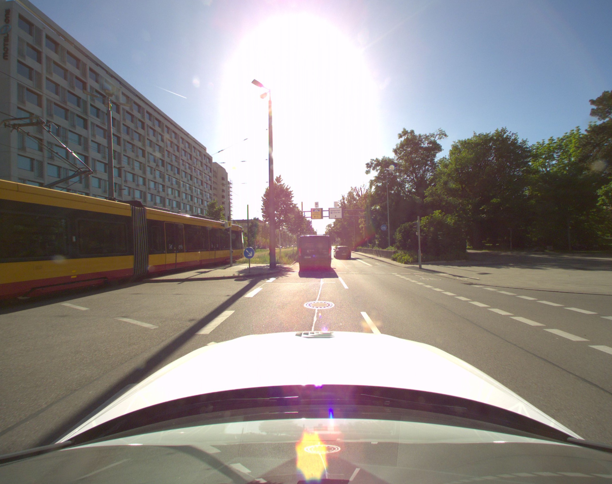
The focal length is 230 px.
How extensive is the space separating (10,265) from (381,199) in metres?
33.0

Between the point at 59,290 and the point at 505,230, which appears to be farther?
the point at 505,230

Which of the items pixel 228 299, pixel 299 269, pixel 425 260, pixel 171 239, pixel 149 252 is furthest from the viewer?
pixel 425 260

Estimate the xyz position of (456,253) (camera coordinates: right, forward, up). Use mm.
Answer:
(11779, 17977, -900)

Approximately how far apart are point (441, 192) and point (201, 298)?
24.5m

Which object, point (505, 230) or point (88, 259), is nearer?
point (88, 259)

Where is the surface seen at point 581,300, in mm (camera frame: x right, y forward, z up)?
(7181, 5920, -1500)

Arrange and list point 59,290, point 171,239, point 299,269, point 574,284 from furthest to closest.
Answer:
point 299,269 → point 171,239 → point 574,284 → point 59,290

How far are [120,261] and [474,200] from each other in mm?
43366

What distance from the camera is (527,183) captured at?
3019cm

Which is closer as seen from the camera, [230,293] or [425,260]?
[230,293]

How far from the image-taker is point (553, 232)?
110 ft

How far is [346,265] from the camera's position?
59.4ft

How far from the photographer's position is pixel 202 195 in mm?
71485

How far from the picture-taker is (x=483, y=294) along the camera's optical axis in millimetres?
7075

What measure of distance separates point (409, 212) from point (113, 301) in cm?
2569

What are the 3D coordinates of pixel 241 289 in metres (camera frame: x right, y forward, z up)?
(-2.22, 8.23, -1.64)

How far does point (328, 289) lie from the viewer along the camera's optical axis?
26.8 ft

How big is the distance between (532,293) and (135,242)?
14.4 m

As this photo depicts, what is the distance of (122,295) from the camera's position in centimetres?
738

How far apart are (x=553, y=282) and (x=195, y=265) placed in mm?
16993

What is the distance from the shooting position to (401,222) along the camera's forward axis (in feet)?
83.2

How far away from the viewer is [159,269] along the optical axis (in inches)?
447
